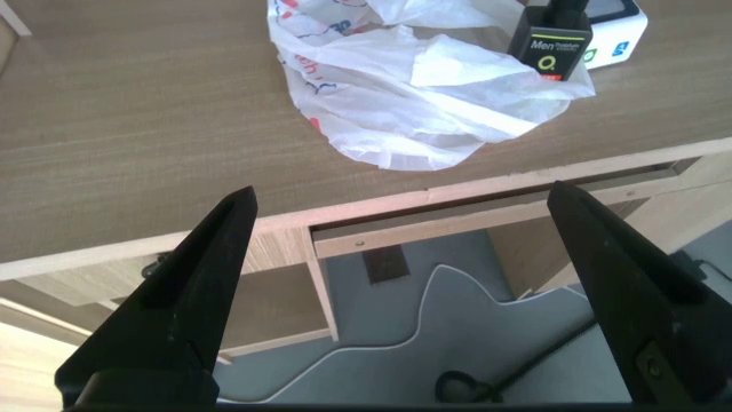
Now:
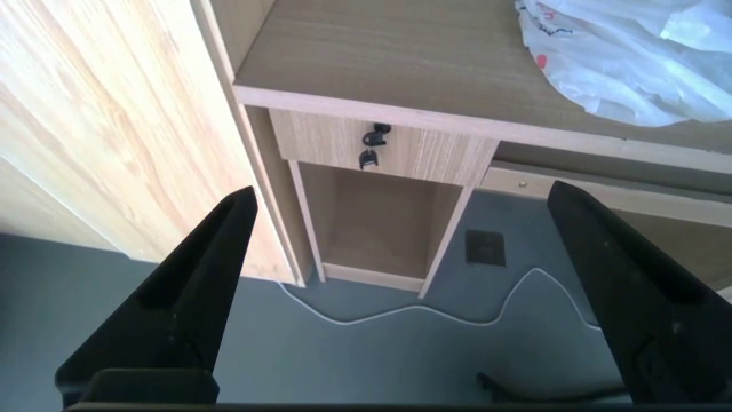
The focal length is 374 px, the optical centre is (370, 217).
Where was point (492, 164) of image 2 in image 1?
[315, 238]
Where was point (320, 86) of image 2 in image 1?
[53, 238]
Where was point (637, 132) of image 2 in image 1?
[437, 175]
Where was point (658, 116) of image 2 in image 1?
[448, 155]
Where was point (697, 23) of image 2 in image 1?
[444, 60]
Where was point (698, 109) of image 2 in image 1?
[484, 135]
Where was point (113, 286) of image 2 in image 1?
out of view
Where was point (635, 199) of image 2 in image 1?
[474, 219]
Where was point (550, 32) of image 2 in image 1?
[316, 88]
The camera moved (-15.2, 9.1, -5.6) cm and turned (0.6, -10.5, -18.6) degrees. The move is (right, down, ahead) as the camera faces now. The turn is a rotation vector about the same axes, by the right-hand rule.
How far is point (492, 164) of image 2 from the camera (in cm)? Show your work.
Same point in image 1: (315, 238)
Lens distortion: small
With the camera's turn undone = (315, 238) rotated by (-0.6, 10.5, 18.6) degrees = (378, 234)
Shift in x = 378 - 492 = -114 px
Pixels from centre = 378 - 370 = 8 px
Depth = (focal length * move right - pixels from centre * move ahead) / shift = (374 * (-15.2) - 8 * (-5.6)) / (-114) = (-5684.8 - (-44.8)) / (-114) = -5640 / (-114) = 49.5 cm
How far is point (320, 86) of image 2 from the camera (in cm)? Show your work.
Same point in image 1: (53, 238)
Lens distortion: too large to triangulate
Depth ~ 42.3 cm
